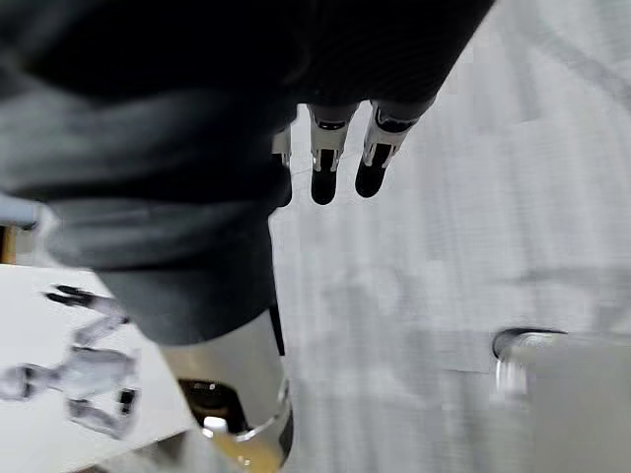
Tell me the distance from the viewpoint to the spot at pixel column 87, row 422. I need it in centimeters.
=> 60.7 cm
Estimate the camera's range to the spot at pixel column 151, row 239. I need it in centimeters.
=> 5.2 cm
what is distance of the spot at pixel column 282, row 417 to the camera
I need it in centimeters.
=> 8.7 cm
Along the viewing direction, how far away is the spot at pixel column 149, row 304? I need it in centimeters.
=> 6.0 cm
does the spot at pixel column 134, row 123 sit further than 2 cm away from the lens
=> Yes
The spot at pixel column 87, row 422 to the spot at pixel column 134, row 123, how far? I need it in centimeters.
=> 80.1 cm
